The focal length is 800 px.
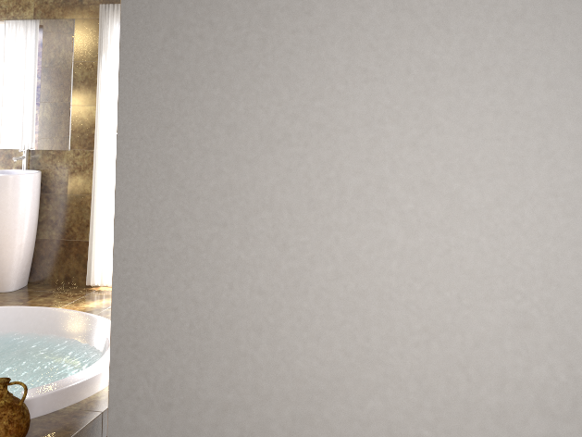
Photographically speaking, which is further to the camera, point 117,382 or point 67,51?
point 67,51

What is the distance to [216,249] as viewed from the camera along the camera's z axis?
2.35m

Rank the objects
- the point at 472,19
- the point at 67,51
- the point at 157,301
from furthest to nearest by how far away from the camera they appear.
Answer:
the point at 67,51
the point at 157,301
the point at 472,19

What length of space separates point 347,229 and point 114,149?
462 cm

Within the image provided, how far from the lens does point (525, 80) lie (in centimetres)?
207

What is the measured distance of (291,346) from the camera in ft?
7.66

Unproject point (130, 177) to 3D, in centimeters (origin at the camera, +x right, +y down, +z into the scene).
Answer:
(-46, -12, 239)

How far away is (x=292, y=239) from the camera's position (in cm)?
229

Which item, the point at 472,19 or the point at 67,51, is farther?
the point at 67,51

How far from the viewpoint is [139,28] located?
2.32m

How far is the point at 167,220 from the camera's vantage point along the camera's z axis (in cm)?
238

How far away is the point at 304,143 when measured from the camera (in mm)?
2242

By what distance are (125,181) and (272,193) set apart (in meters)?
0.44

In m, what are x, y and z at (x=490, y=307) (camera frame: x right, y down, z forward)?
(0.51, 0.22, 2.18)

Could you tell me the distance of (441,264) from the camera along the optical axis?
7.21ft

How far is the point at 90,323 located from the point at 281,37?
132 inches

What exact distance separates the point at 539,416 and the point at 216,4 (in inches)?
53.7

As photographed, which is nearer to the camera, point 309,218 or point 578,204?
point 578,204

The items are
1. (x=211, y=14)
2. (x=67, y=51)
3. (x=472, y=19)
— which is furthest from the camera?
(x=67, y=51)

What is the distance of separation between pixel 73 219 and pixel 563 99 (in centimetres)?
529

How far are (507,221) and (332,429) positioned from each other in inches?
28.2

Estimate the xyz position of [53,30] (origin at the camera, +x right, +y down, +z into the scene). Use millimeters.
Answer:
(-1992, -1527, 6552)

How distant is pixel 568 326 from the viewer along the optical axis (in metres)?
2.14
